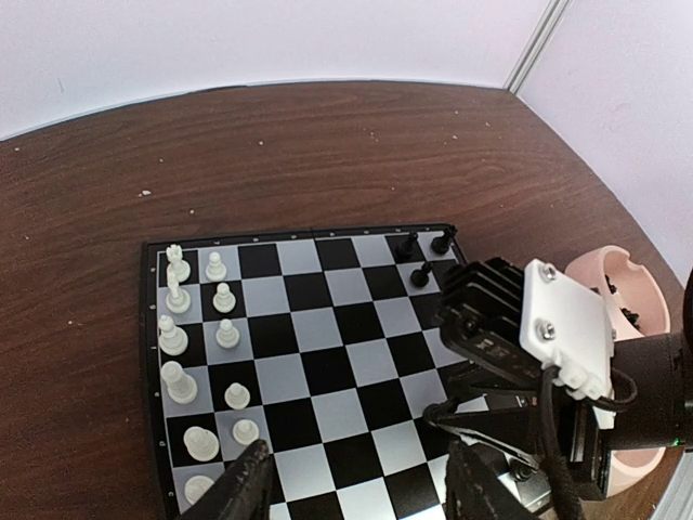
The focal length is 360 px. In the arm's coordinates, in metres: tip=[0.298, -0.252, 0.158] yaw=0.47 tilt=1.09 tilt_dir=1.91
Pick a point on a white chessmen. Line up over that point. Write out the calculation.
White chessmen: at (181, 385)
Where the gripper would land: (305, 483)
Gap right in the picture ~ -0.082 m
Gap up in the picture ~ 0.047 m
Picture right, in the arm's axes = (cos(yaw), sin(yaw)) = (cos(0.47), sin(0.47)) = (0.892, 0.453)
Picture up, in the arm's axes = (-sin(yaw), cos(yaw)) = (-0.453, 0.892)
Move = gap right * picture right + gap up * picture up = -0.082 * (0.892, 0.453) + 0.047 * (-0.453, 0.892) = (-0.094, 0.005) m
New position = tip + move = (0.298, -0.252) + (-0.094, 0.005) = (0.204, -0.247) m
Distance to move = sqrt((-0.094)**2 + 0.005**2) = 0.094 m
Lined up already (within 0.02 m)? 0.094 >= 0.02, so no
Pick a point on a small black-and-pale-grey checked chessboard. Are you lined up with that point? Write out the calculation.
Small black-and-pale-grey checked chessboard: at (340, 358)
Where the gripper would land: (305, 483)
Gap right in the picture ~ 0.018 m
Gap up in the picture ~ 0.087 m
Picture right, in the arm's axes = (cos(yaw), sin(yaw)) = (cos(0.47), sin(0.47)) = (0.892, 0.453)
Picture up, in the arm's axes = (-sin(yaw), cos(yaw)) = (-0.453, 0.892)
Move = gap right * picture right + gap up * picture up = 0.018 * (0.892, 0.453) + 0.087 * (-0.453, 0.892) = (-0.023, 0.086) m
New position = tip + move = (0.298, -0.252) + (-0.023, 0.086) = (0.275, -0.166) m
Distance to move = sqrt((-0.023)**2 + 0.086**2) = 0.089 m
Lined up (within 0.02 m)? 0.089 >= 0.02, so no
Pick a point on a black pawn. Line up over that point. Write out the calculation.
Black pawn: at (419, 275)
Where the gripper would land: (305, 483)
Gap right in the picture ~ 0.081 m
Gap up in the picture ~ 0.163 m
Picture right, in the arm's axes = (cos(yaw), sin(yaw)) = (cos(0.47), sin(0.47)) = (0.892, 0.453)
Picture up, in the arm's axes = (-sin(yaw), cos(yaw)) = (-0.453, 0.892)
Move = gap right * picture right + gap up * picture up = 0.081 * (0.892, 0.453) + 0.163 * (-0.453, 0.892) = (-0.002, 0.182) m
New position = tip + move = (0.298, -0.252) + (-0.002, 0.182) = (0.296, -0.070) m
Distance to move = sqrt((-0.002)**2 + 0.182**2) = 0.182 m
Lined up already (within 0.02 m)? 0.182 >= 0.02, so no
